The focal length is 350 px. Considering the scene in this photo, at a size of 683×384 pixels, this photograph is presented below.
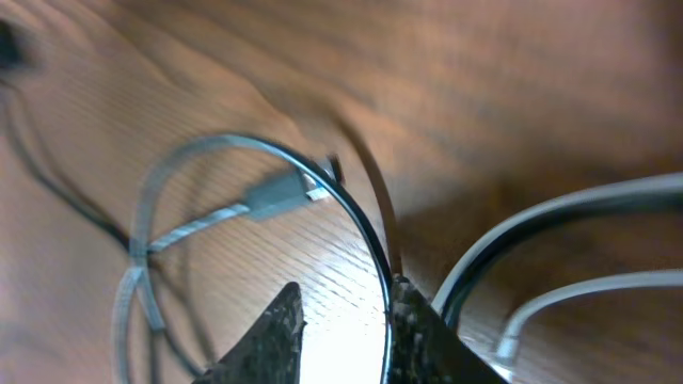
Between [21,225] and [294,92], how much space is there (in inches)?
9.18

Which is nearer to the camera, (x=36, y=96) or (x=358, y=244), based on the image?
(x=358, y=244)

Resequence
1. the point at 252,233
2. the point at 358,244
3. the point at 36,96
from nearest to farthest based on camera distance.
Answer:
the point at 358,244 → the point at 252,233 → the point at 36,96

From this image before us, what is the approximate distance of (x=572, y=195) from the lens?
4.05 inches

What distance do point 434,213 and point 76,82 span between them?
0.770 feet

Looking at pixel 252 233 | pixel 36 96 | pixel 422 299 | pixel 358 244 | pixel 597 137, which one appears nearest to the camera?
pixel 422 299

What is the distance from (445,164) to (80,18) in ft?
0.805

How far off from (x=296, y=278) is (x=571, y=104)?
0.377 feet

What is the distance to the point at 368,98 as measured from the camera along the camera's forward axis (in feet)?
0.433

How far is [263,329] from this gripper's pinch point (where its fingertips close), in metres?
0.032

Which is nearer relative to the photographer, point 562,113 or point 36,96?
point 562,113

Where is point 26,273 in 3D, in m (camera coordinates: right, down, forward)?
(-0.214, 0.057, 0.235)

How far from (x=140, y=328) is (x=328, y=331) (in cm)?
11.4

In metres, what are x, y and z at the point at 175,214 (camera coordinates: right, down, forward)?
(-0.082, 0.012, 0.174)

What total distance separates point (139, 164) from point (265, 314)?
15.3 centimetres

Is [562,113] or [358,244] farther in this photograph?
[358,244]

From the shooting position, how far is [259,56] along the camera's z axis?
0.155 meters

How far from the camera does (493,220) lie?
112 millimetres

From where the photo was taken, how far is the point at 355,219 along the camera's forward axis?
0.129 metres

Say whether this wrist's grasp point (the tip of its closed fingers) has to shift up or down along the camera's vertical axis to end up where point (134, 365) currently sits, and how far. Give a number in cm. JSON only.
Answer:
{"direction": "down", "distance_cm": 5.9}

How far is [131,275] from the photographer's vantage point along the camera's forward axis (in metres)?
0.188

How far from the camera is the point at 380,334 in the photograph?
127 millimetres

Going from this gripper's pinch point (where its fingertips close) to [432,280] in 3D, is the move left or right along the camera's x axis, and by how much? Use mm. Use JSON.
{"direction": "right", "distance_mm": 33}

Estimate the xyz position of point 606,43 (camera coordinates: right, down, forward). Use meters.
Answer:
(0.079, -0.043, 0.101)

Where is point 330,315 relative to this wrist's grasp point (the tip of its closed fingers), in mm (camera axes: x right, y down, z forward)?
(-3, 14, 41)

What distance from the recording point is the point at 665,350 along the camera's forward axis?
3.66 inches

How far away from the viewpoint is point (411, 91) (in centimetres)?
12.5
